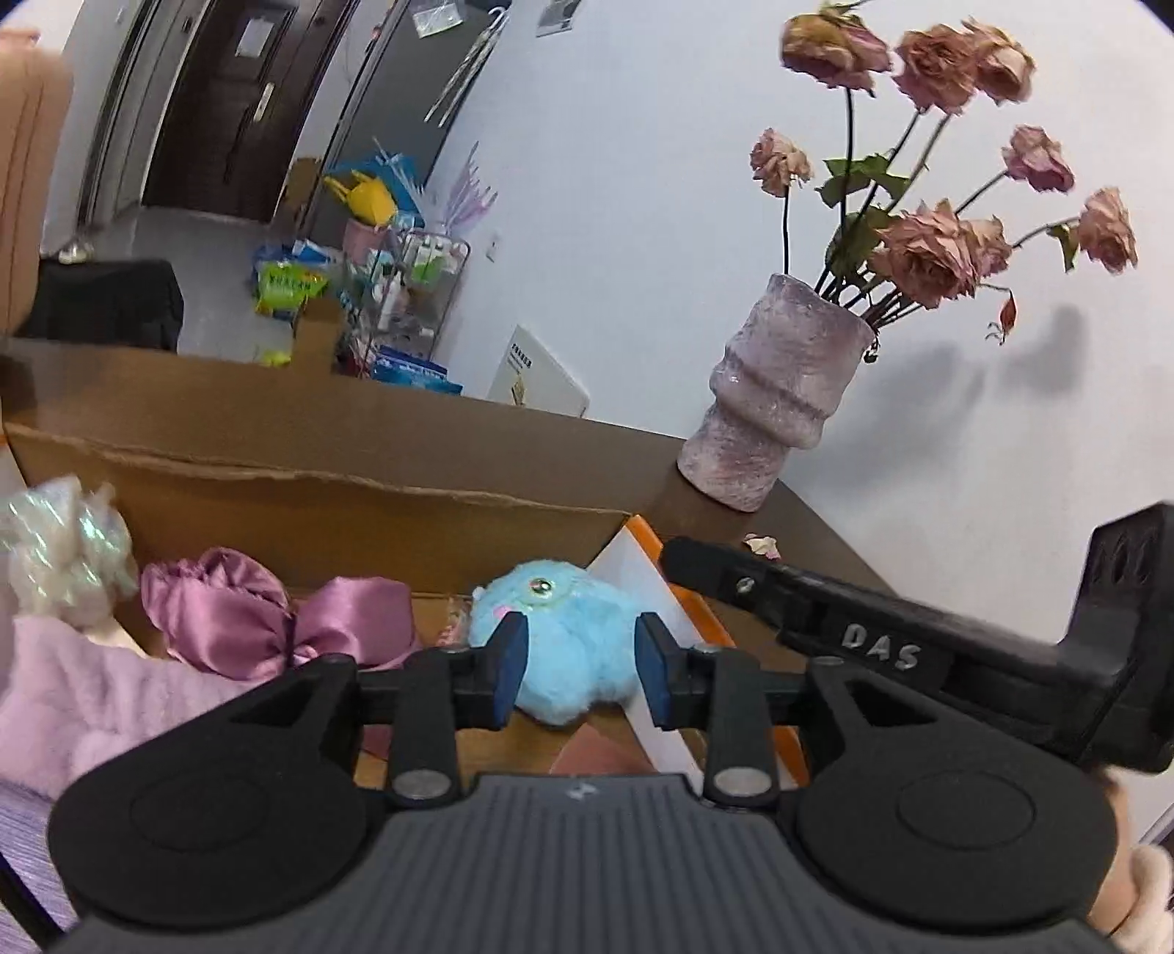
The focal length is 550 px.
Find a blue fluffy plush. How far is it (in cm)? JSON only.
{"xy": [580, 664], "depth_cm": 23.4}
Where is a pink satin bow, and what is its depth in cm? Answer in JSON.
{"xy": [226, 617], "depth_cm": 16.0}
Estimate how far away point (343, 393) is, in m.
0.41
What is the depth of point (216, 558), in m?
0.19
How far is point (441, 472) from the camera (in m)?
0.39
